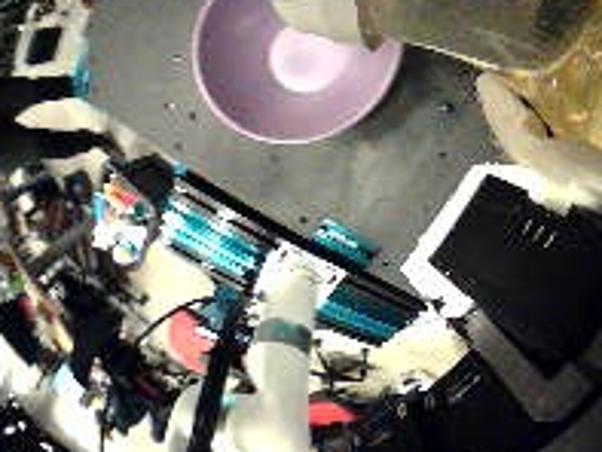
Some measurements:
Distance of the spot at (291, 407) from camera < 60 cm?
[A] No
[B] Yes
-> B
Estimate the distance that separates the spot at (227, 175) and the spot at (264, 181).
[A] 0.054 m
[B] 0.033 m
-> A
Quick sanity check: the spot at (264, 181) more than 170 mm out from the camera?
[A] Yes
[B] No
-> A
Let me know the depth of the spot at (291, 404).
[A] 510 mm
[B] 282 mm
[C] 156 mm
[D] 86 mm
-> B
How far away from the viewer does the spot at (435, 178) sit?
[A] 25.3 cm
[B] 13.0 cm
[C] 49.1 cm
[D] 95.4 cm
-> A
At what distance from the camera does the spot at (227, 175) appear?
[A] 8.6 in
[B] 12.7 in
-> B
